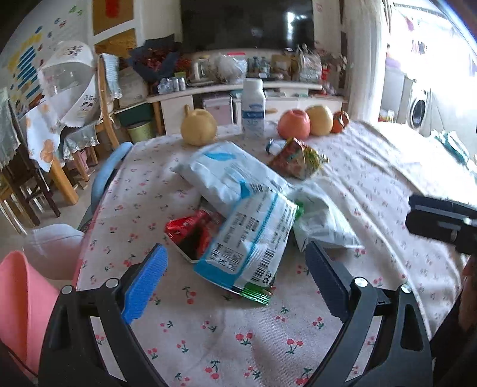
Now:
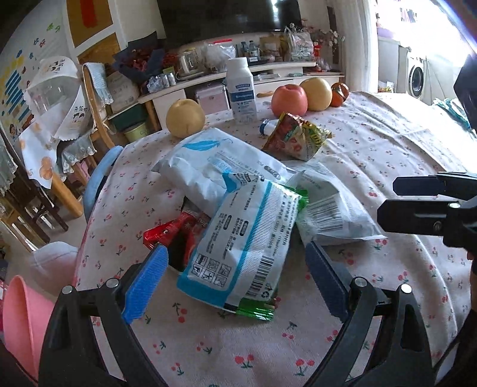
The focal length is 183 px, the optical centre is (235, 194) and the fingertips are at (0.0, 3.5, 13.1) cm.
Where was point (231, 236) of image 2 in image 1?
[245, 231]
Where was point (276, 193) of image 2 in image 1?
[280, 202]
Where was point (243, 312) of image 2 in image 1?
[246, 294]
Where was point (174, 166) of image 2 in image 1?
[196, 170]
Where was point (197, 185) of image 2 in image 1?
[215, 189]
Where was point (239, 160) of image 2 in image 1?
[250, 173]
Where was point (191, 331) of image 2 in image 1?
[198, 311]
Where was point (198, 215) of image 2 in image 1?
[213, 214]
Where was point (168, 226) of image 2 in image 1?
[188, 220]
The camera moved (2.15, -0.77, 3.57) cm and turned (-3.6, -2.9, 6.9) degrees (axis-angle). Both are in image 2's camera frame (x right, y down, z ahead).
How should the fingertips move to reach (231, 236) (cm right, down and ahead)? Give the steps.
In image 1: (245, 231)
Lens distortion: small
Without the rotation = (245, 231) rotated by (3.6, 2.9, -6.9) degrees = (258, 217)
Disparity in x = 258 - 231 = 27 px
Pixels from centre = 258 - 235 = 23 px
Depth = (focal length · move right - pixels from centre · move ahead) / disparity = (183 · 2.15 - 23 · 3.57) / 27 = (393.45 - 82.11) / 27 = 311.34 / 27 = 11.5 cm
Right of the camera = (x - centre x) · depth / focal length = (231 - 235) · 11.5 / 183 = -0.3 cm
Down from the camera = (y - centre y) · depth / focal length = (236 - 194) · 11.5 / 183 = 2.6 cm
From the fingertips = (right, down, depth) - fingertips = (-0.3, 2.6, 11.5) - (0.0, 3.5, 13.1) = (-0.3, -0.9, -1.6) cm
Would closing now pinch that exact spot? maybe
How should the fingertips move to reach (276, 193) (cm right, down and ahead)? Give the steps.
In image 1: (280, 202)
Lens distortion: too large to triangulate
Estimated depth ≈ 12.6 cm
Right of the camera = (x - centre x) · depth / focal length = (276 - 235) · 12.6 / 183 = 2.8 cm
Down from the camera = (y - centre y) · depth / focal length = (193 - 194) · 12.6 / 183 = -0.1 cm
From the fingertips = (right, down, depth) - fingertips = (2.8, -0.1, 12.6) - (0.0, 3.5, 13.1) = (2.8, -3.6, -0.5) cm
Would closing now pinch that exact spot? no
